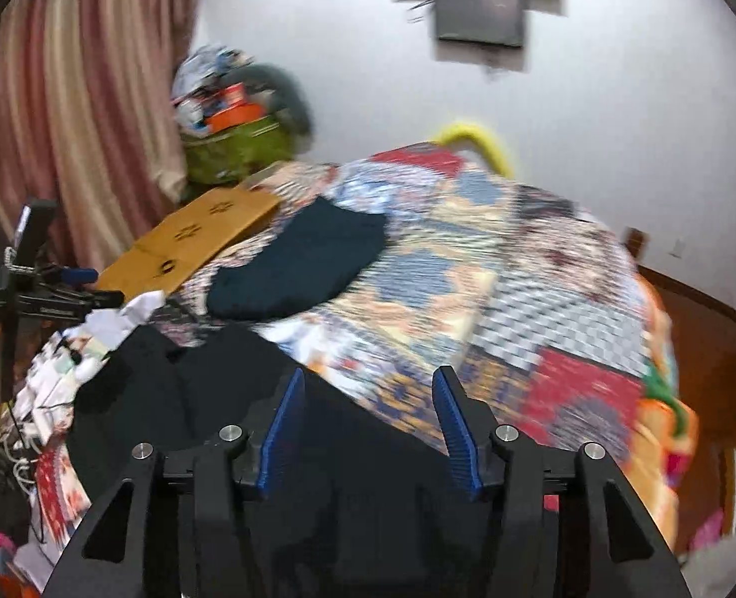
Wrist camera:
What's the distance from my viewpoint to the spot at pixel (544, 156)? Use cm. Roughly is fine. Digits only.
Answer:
112
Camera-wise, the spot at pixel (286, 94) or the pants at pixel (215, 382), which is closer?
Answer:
pants at pixel (215, 382)
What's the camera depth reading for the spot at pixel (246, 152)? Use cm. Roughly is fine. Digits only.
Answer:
130
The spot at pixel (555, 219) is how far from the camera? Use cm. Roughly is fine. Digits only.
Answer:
51
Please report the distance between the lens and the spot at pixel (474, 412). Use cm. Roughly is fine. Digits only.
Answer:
9
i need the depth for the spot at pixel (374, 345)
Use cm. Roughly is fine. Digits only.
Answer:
32
